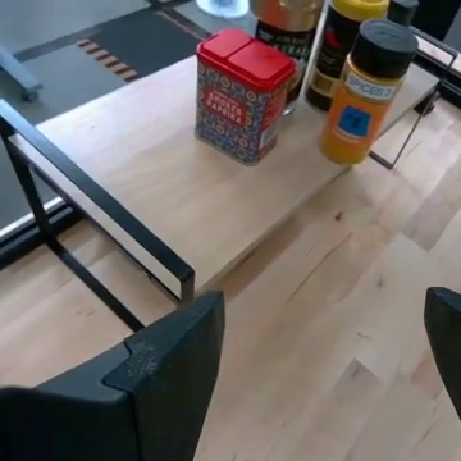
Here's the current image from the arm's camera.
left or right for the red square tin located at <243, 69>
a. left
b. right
a
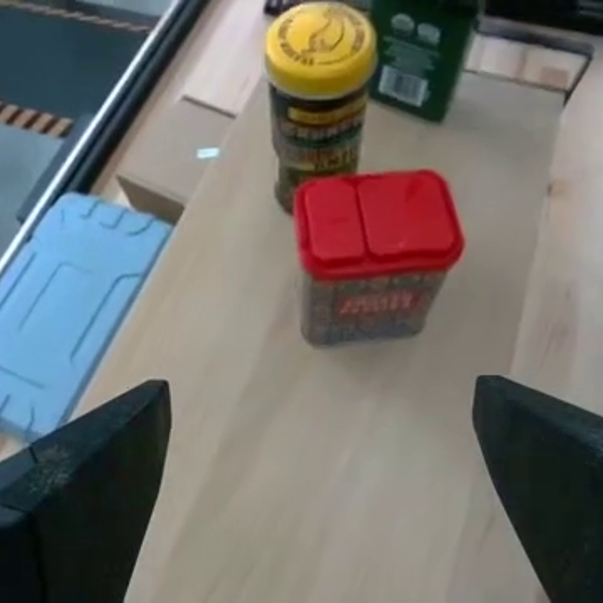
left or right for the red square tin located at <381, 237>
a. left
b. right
b
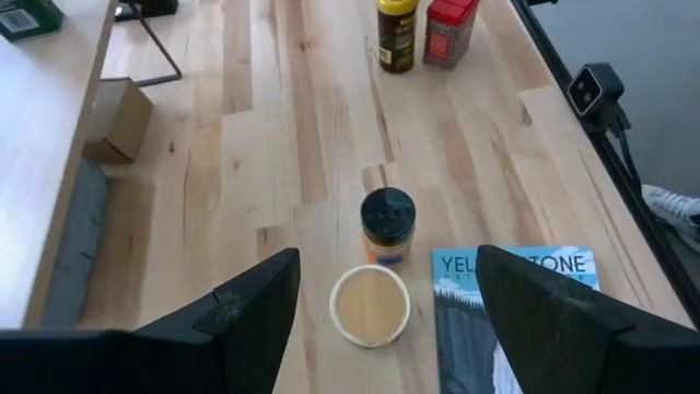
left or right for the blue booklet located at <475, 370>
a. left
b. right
b
